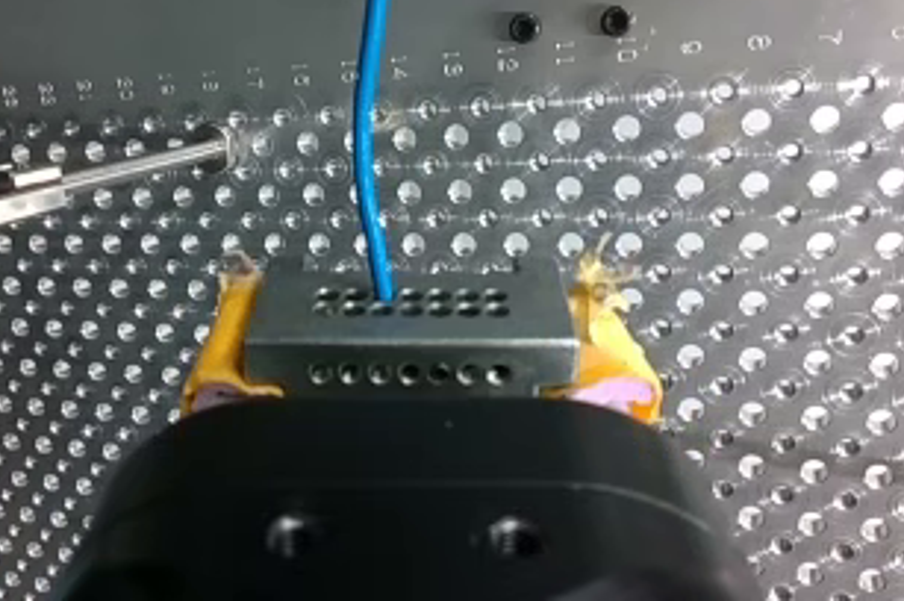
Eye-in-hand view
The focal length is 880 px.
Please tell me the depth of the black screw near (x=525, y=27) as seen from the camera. The depth is 298 mm.
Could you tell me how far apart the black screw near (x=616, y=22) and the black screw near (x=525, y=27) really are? Roughly 30 mm.
